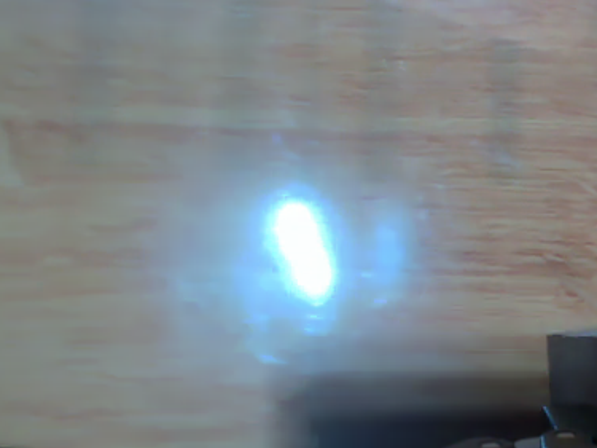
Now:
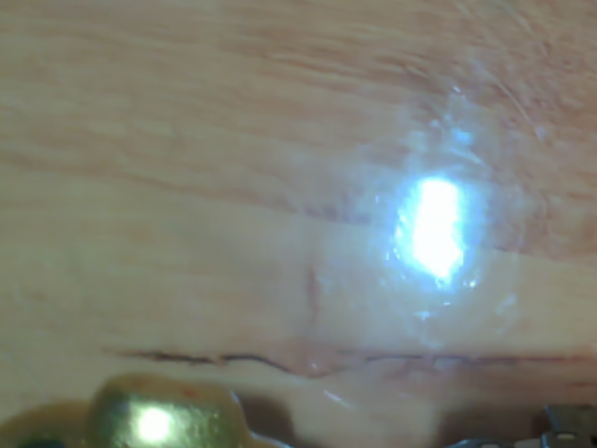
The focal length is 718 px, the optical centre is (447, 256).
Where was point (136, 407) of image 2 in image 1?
out of view
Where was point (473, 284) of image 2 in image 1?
out of view
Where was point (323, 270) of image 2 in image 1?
out of view
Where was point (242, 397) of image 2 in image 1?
out of view
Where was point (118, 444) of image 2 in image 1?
out of view
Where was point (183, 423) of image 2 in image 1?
out of view
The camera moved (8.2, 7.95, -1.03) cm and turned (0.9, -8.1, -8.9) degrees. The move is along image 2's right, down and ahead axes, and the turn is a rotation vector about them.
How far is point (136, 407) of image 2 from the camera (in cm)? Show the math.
In image 1: out of view, so can't triangulate
Depth by eye ≈ 17.8 cm
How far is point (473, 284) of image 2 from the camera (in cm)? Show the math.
In image 1: out of view, so can't triangulate
Depth by eye ≈ 25.4 cm
